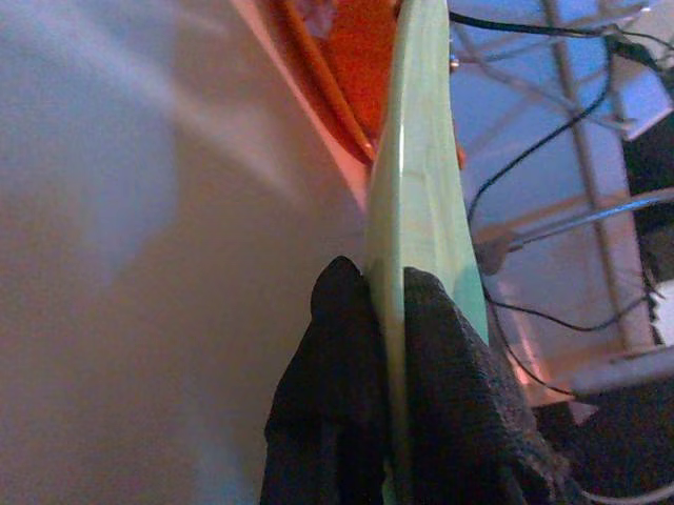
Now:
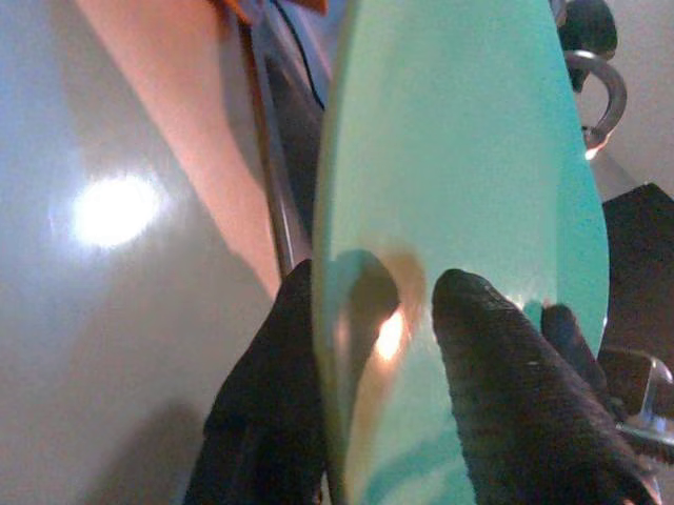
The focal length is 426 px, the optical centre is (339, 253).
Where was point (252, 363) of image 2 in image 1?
on the gripper
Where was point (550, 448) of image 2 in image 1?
on the gripper
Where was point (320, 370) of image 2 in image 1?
on the gripper
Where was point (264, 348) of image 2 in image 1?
on the gripper
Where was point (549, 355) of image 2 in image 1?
on the gripper
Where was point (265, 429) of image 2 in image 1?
on the gripper
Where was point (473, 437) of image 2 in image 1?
on the gripper
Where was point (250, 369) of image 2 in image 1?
on the gripper
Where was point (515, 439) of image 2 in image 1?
on the gripper
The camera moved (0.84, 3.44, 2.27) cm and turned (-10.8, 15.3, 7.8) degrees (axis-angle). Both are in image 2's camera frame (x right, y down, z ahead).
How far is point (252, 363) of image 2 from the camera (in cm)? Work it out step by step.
Same point in image 1: it moves with the camera, so can't triangulate
Estimated depth ≈ 6.6 cm
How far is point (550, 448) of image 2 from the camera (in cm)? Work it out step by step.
Same point in image 1: it moves with the camera, so can't triangulate
Estimated depth ≈ 5.6 cm
